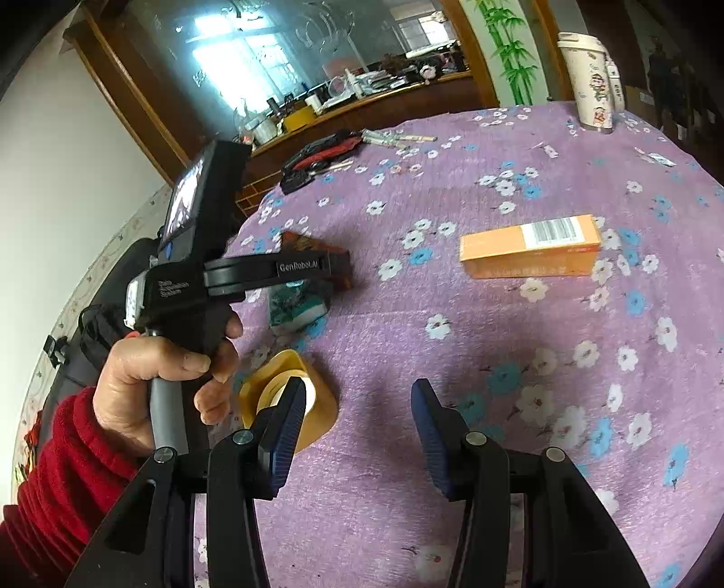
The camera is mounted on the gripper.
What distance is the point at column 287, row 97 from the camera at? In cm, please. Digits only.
70.1
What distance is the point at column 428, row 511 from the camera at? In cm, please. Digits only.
12.0
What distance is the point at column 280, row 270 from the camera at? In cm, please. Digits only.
15.1
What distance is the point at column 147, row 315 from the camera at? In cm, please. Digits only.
10.4
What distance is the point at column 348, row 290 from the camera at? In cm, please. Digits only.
25.9
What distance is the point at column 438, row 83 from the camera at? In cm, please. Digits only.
52.0
